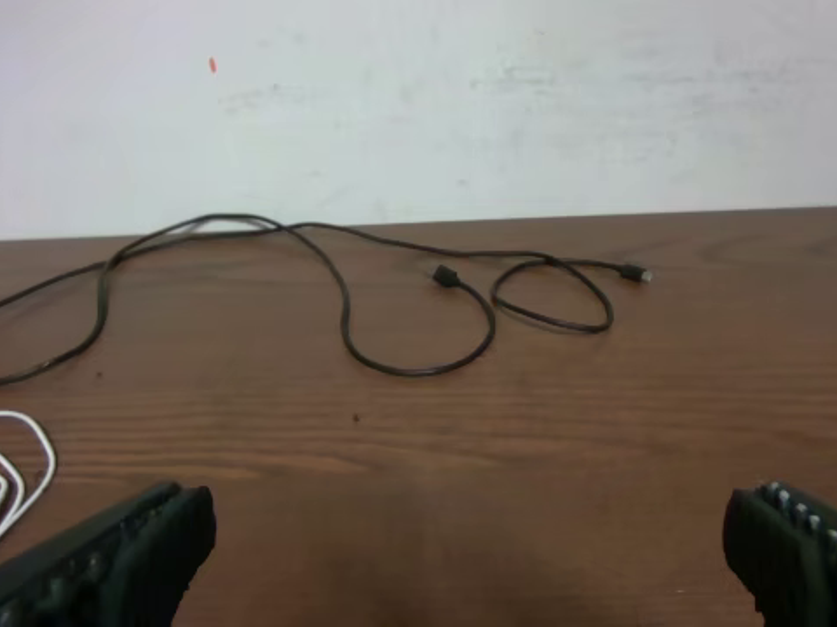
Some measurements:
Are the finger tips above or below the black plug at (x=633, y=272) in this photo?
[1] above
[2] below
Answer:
2
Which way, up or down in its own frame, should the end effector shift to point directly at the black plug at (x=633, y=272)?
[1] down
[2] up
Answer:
1
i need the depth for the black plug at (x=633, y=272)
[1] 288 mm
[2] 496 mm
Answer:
2
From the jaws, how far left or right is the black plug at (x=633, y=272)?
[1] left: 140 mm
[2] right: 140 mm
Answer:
2
